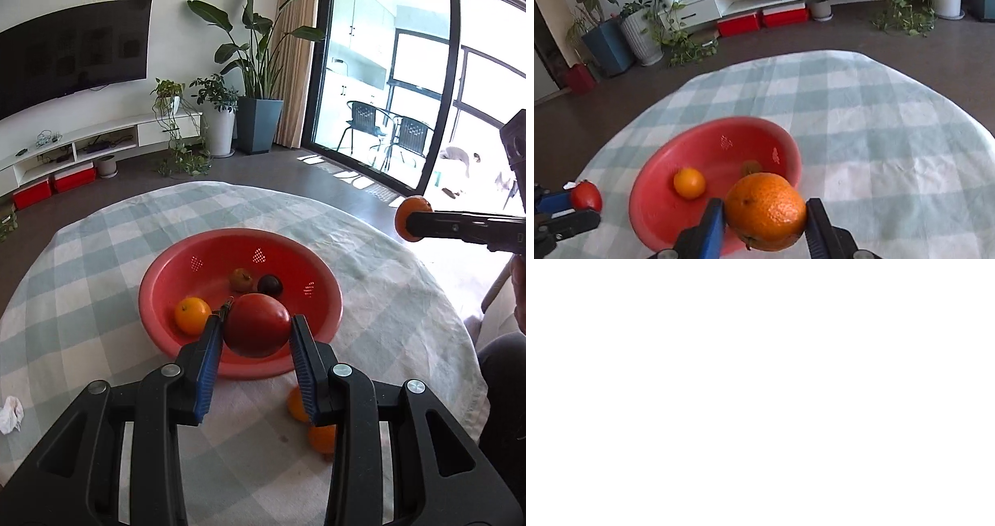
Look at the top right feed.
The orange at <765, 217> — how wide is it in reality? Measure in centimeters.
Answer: around 3.2 centimeters
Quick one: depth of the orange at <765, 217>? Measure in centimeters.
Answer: around 10.5 centimeters
